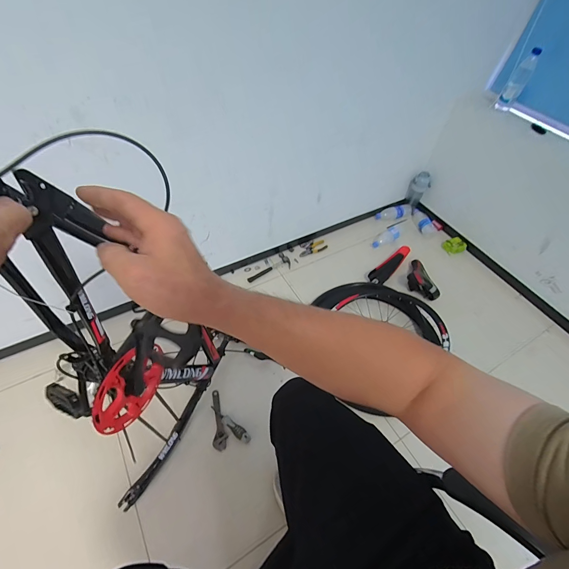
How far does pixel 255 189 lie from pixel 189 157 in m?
0.29

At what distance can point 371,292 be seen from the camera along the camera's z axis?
4.466 feet

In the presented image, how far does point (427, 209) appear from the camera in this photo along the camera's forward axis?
1663mm

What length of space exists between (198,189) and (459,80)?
50.86 inches

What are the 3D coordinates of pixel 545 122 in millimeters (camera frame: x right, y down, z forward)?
(897, -556, 1058)

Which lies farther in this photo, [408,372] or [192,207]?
[192,207]

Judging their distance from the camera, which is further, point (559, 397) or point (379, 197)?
point (379, 197)

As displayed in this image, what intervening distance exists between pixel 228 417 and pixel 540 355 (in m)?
1.31

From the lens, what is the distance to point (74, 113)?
723 millimetres

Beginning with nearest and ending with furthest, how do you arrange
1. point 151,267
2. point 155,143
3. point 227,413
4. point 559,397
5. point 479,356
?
point 151,267
point 155,143
point 227,413
point 559,397
point 479,356

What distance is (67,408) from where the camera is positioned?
68.7cm

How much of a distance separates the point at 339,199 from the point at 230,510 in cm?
130.1

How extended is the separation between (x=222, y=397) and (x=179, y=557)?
1.412 ft

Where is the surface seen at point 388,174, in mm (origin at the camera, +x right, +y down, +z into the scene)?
(505, -535, 1499)

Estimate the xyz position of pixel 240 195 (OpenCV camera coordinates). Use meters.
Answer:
(-0.171, -0.350, 1.211)

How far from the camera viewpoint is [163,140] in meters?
0.93

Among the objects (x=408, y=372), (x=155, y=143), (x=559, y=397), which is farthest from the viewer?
(x=559, y=397)

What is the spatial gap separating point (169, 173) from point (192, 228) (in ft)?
0.70

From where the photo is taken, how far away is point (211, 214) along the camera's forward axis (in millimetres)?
1181

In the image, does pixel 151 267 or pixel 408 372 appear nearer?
pixel 151 267

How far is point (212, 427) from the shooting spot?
3.332ft

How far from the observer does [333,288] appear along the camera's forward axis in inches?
55.37

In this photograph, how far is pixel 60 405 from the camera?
0.69 meters
